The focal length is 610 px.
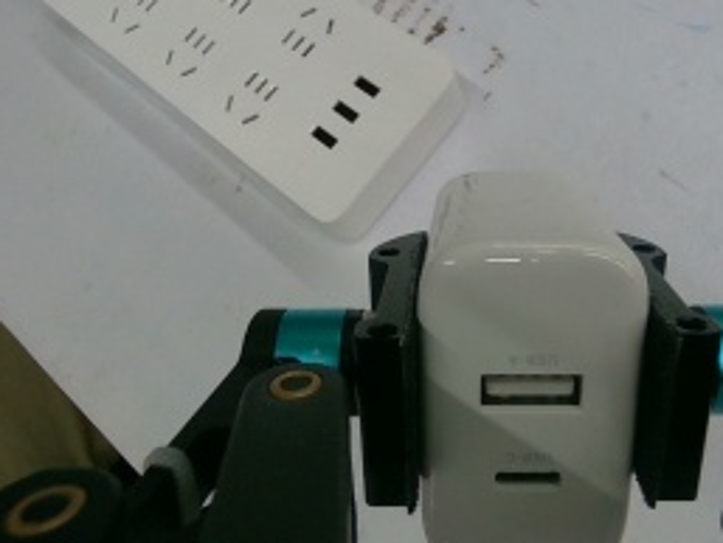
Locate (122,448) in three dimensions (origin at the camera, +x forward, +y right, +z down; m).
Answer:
(0.284, -0.102, 0.077)

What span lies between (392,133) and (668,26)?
135mm

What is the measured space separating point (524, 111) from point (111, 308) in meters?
0.21

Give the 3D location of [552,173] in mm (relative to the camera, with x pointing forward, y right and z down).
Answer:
(254, 83, -42)

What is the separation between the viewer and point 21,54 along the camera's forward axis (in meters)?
0.36

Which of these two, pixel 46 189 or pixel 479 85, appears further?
pixel 46 189

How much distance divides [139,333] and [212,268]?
0.144 feet

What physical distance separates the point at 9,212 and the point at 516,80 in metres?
0.26

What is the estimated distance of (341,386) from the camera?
72 mm

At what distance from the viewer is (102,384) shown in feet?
0.97

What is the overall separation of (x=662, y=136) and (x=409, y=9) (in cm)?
13.5

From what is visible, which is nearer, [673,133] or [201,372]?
[673,133]

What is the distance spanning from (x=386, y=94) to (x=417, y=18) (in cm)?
6.3

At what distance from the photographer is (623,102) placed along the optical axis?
25.1cm

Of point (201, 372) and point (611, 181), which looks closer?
point (611, 181)

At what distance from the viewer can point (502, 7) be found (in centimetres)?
27.8

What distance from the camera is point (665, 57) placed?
0.25m

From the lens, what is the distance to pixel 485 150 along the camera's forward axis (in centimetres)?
26.5

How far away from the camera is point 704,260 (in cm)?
22.7

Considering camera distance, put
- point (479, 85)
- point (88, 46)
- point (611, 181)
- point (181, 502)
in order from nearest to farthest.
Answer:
point (181, 502)
point (611, 181)
point (479, 85)
point (88, 46)

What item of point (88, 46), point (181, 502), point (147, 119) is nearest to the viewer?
point (181, 502)

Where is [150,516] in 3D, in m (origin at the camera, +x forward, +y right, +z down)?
(0.066, -0.021, 0.025)

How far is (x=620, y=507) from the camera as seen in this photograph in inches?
3.32
